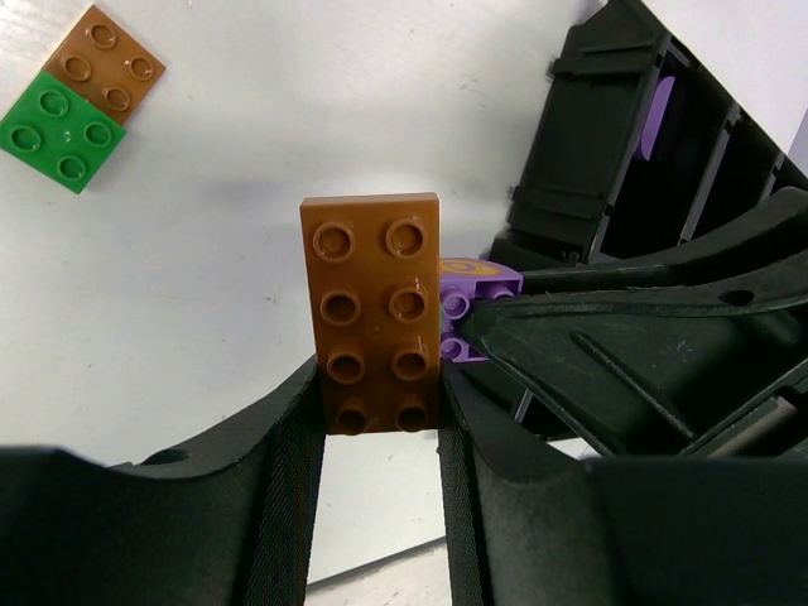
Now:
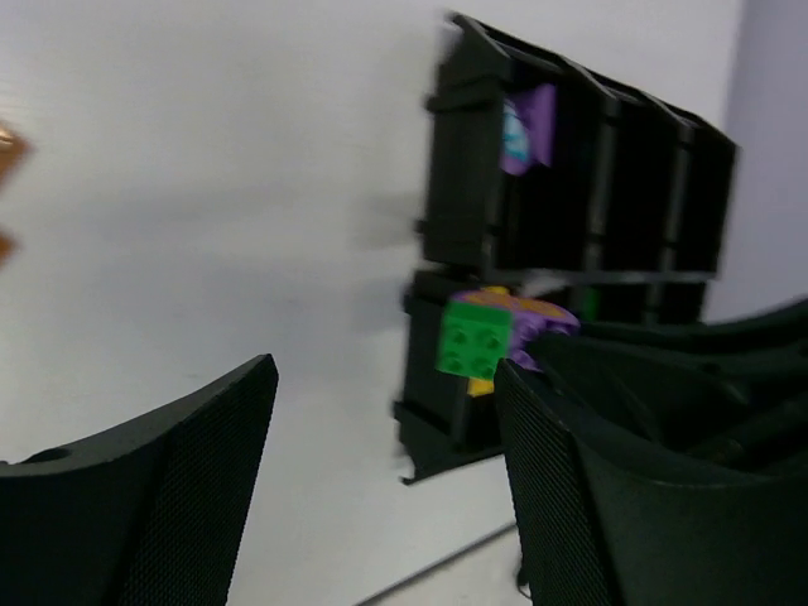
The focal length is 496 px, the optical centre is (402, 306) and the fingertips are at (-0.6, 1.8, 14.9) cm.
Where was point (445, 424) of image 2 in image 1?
[503, 401]
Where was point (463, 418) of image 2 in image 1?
[525, 397]
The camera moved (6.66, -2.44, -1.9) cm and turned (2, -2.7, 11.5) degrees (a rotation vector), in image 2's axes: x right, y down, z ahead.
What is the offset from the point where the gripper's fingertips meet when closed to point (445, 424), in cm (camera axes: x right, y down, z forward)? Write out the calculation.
Same point in image 1: (503, 401)
Lens distortion: small
Corrected for the turn = (503, 401) rotated by (-2, 2.7, -11.5) degrees = (547, 395)
Disparity in x = 547 − 445 = 102 px
Pixels from centre = 547 − 402 = 145 px
Depth = (focal length × move right − pixels from centre × move ahead) / disparity = (496 × 6.66 − 145 × (-1.9)) / 102 = (3303.36 − (-275.5)) / 102 = 3578.86 / 102 = 35.1 cm
Right of the camera = (x − centre x) × depth / focal length = (445 − 402) × 35.1 / 496 = 3.0 cm
Down from the camera = (y − centre y) × depth / focal length = (424 − 306) × 35.1 / 496 = 8.4 cm
From the fingertips = (right, down, depth) − fingertips = (3.0, 8.4, 35.1) − (-0.6, 1.8, 14.9) = (3.6, 6.6, 20.2) cm
Would the fingertips close on that exact spot? no
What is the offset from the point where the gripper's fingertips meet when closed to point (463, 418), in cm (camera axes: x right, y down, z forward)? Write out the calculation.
Same point in image 1: (525, 397)
Lens distortion: small
Corrected for the turn = (525, 397) rotated by (-2, 2.7, -11.5) degrees = (569, 387)
Disparity in x = 569 − 463 = 106 px
Pixels from centre = 569 − 402 = 167 px
Depth = (focal length × move right − pixels from centre × move ahead) / disparity = (496 × 6.66 − 167 × (-1.9)) / 106 = (3303.36 − (-317.3)) / 106 = 3620.66 / 106 = 34.2 cm
Right of the camera = (x − centre x) × depth / focal length = (463 − 402) × 34.2 / 496 = 4.2 cm
Down from the camera = (y − centre y) × depth / focal length = (418 − 306) × 34.2 / 496 = 7.7 cm
From the fingertips = (right, down, depth) − fingertips = (4.2, 7.7, 34.2) − (-0.6, 1.8, 14.9) = (4.8, 5.9, 19.3) cm
Would the fingertips close on that exact spot? no
